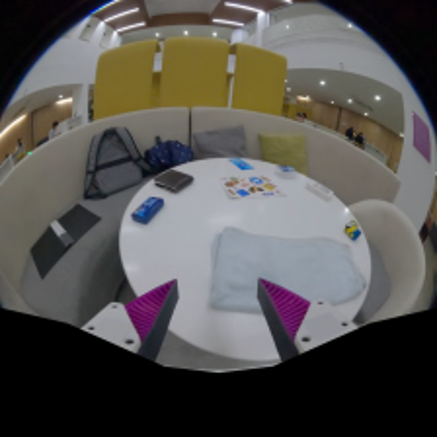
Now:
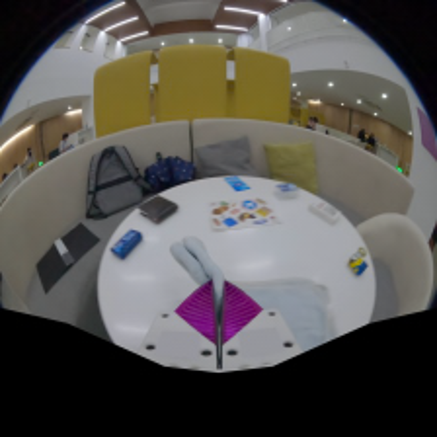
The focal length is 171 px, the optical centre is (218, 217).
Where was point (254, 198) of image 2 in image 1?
[259, 175]
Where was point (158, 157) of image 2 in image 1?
[158, 140]
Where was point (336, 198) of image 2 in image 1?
[324, 186]
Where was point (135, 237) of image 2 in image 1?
[157, 203]
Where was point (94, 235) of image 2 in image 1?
[94, 214]
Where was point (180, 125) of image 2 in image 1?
[180, 111]
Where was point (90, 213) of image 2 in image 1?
[88, 194]
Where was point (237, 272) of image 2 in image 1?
[257, 230]
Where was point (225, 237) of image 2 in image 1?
[241, 203]
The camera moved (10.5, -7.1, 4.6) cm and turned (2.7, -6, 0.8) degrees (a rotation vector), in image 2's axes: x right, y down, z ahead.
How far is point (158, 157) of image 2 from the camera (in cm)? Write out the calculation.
Same point in image 1: (158, 140)
Lens distortion: too large to triangulate
Estimated depth ≈ 118.4 cm
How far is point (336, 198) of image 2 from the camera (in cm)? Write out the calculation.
Same point in image 1: (324, 186)
Lens distortion: too large to triangulate
Estimated depth ≈ 112.5 cm
